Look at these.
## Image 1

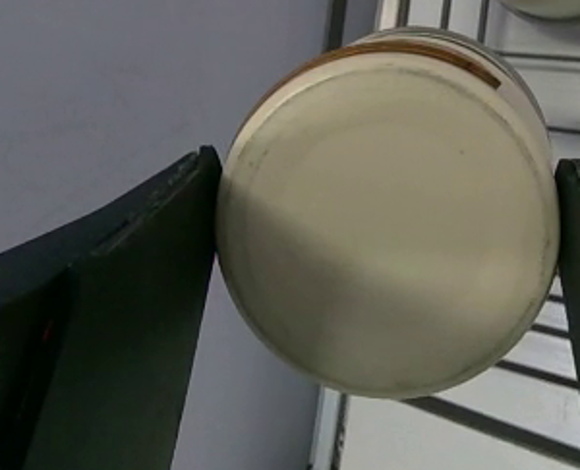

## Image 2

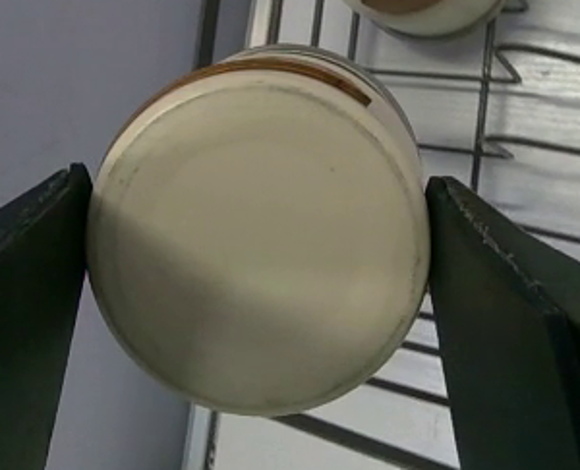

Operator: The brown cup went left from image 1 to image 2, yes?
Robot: Yes
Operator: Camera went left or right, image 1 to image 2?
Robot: Right
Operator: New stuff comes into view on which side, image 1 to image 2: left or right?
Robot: Right
